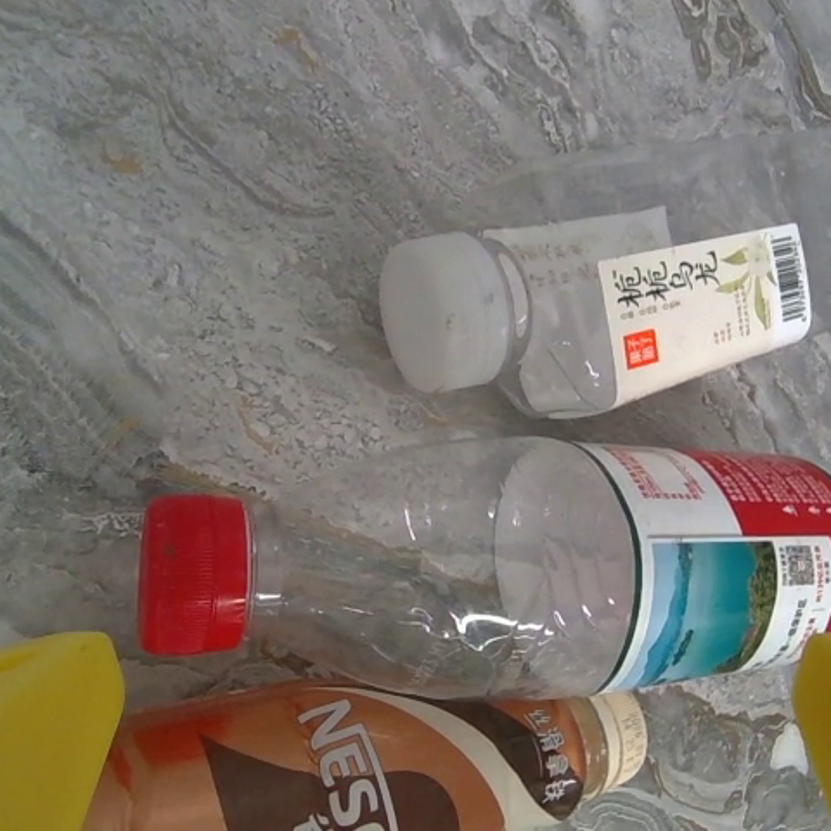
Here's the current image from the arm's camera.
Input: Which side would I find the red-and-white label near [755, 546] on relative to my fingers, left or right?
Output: For the red-and-white label near [755, 546], it's right.
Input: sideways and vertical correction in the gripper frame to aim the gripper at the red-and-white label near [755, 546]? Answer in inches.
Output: It's 3.0 inches right and 1.3 inches down in the gripper's frame.
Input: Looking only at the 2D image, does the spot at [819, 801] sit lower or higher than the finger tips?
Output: In the 2D image, the spot at [819, 801] appears lower than the finger tips.
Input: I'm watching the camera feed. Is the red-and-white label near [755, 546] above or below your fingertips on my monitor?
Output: The red-and-white label near [755, 546] appears above the fingertips in the image.
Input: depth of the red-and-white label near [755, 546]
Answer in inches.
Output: 6.7 inches.
